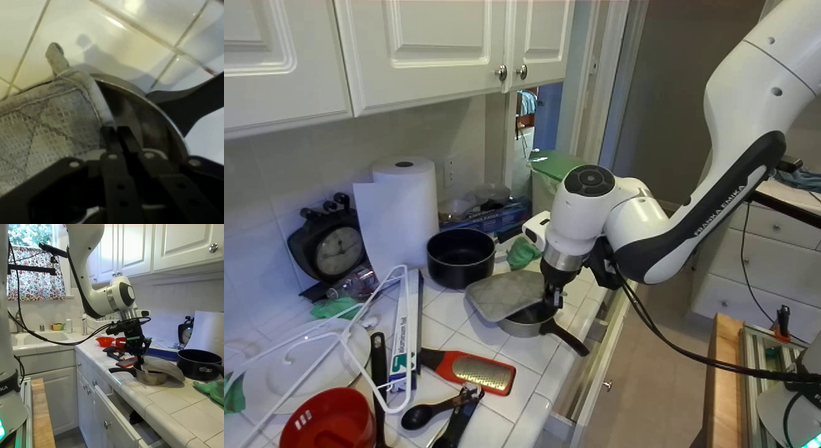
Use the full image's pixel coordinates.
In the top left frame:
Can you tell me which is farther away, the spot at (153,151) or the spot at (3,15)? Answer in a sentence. The spot at (3,15), it's more distant.
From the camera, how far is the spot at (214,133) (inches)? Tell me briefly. Maybe 9.9 in.
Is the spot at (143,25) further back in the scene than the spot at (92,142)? Yes
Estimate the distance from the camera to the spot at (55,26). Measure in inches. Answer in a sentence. The camera is 9.3 in from the spot at (55,26).
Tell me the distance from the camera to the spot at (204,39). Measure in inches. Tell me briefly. 8.9 in.
